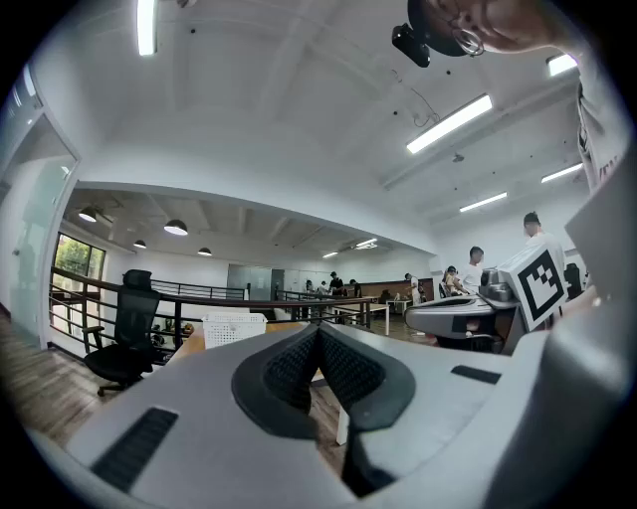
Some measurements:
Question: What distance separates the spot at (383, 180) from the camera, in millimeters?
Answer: 3147 mm

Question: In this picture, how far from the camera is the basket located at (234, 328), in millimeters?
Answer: 671 mm

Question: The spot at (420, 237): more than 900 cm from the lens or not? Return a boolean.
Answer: false

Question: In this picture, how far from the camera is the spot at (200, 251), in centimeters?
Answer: 500.1 cm

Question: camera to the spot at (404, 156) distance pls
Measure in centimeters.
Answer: 246.0 cm

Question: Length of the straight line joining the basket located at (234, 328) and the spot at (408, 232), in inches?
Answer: 153.5 in

